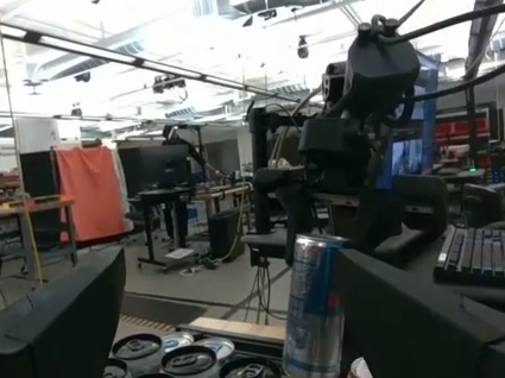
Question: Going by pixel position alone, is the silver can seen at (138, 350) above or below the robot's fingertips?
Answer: The silver can seen at (138, 350) appears below the robot's fingertips in the shot.

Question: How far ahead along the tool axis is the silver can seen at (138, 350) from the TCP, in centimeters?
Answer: It's 22.7 cm.

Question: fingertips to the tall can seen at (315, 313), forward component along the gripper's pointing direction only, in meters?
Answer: Still 0.180 m.

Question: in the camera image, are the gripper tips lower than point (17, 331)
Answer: No.

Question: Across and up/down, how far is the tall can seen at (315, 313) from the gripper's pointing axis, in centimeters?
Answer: To line the gripper up with the tall can seen at (315, 313) in its own frame, it should move 9.2 cm to the right and 15.1 cm down.

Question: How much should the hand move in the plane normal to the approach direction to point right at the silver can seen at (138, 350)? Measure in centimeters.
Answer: Go 7.1 cm to the left and 23.2 cm down.

